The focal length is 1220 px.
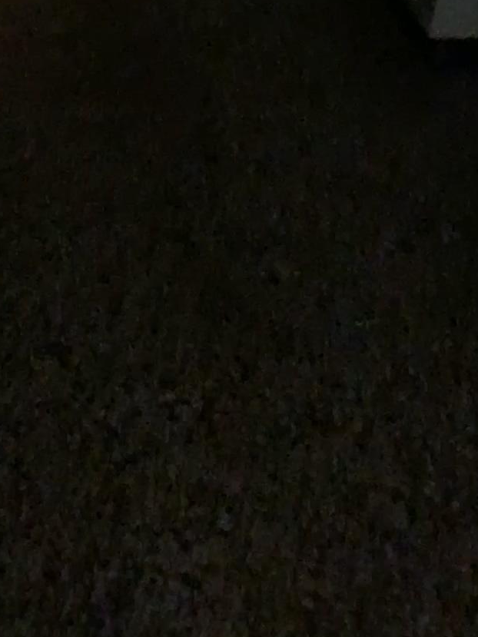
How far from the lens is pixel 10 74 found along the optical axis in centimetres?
287

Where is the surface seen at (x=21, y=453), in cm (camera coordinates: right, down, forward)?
(-33, 21, 186)

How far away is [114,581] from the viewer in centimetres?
169

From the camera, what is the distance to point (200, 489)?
1842mm

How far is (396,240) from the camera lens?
2448 millimetres

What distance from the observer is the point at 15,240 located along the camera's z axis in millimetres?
2309

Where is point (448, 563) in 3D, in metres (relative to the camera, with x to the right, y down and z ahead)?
(0.29, 0.35, 1.78)

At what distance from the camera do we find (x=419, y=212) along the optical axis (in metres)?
2.54

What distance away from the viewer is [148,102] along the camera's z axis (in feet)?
9.23

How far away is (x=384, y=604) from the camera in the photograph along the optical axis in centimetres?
171

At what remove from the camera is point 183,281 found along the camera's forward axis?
88.8 inches
